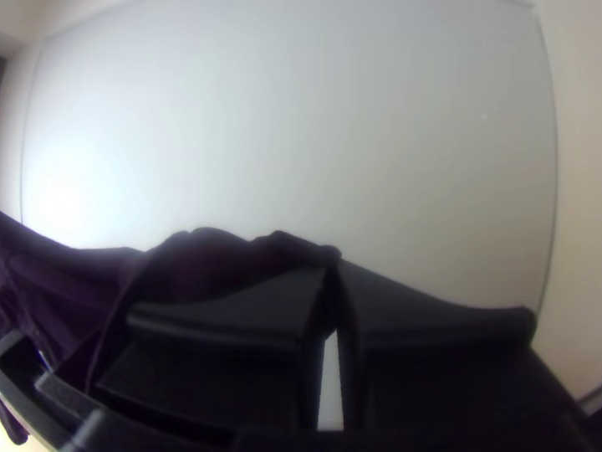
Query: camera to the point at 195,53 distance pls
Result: Maybe 0.578 m.
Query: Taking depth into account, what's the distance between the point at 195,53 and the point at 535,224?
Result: 0.967 m
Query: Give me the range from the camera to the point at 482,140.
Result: I'd say 0.538 m.
